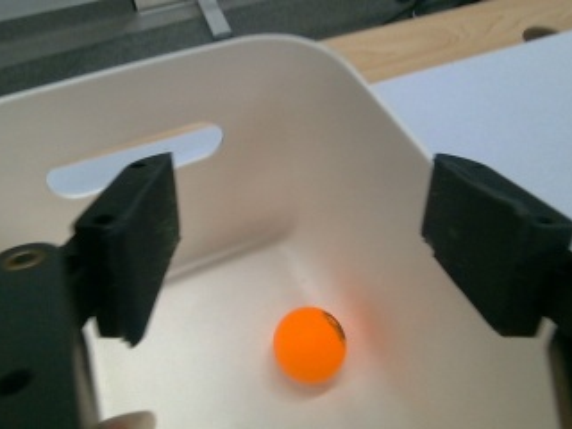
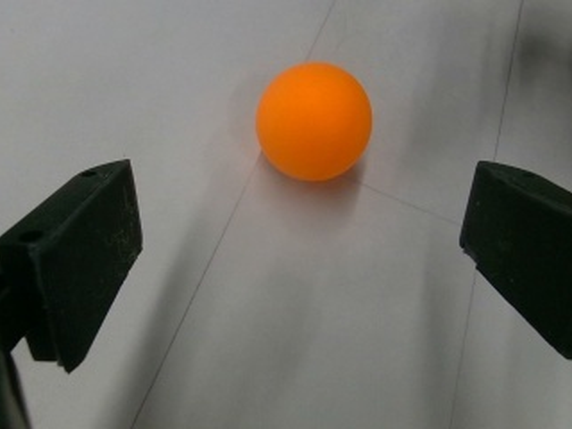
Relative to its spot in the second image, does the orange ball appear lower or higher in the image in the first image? lower
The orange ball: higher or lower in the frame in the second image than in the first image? higher
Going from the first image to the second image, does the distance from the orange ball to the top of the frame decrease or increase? decrease
